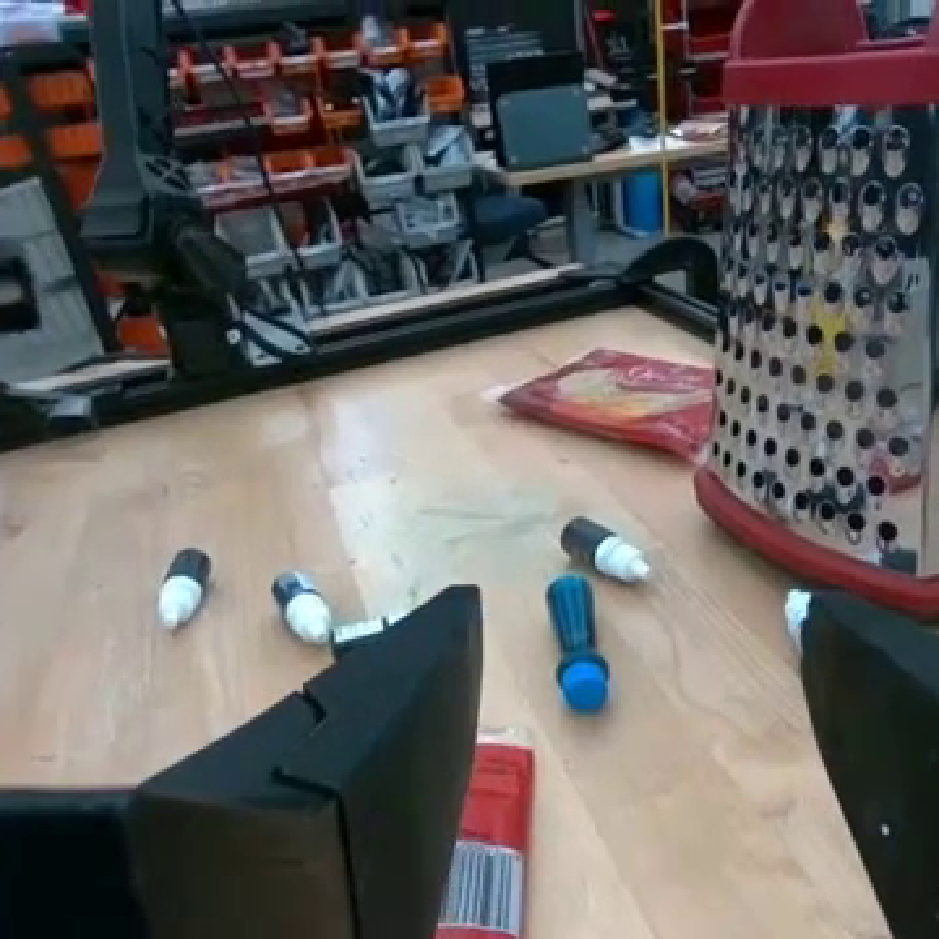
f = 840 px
In the approach direction, what's the distance between the fingertips and the red packet @ (619,395)? [inches] A rough figure will do. Answer in JSON.
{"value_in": 17}

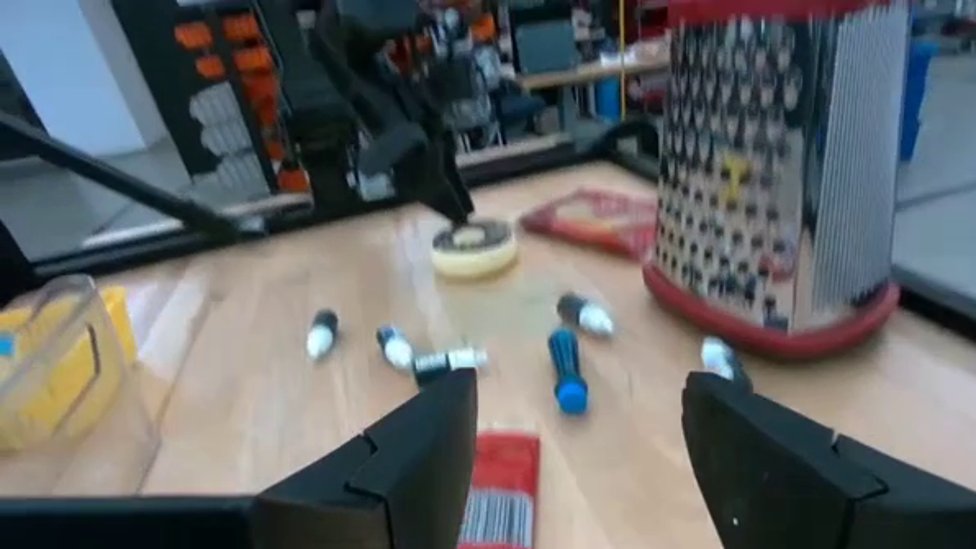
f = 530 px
In the approach direction, what's the distance between the fingertips and the donut? [inches] A rough figure will do. Answer in JSON.
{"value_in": 14}

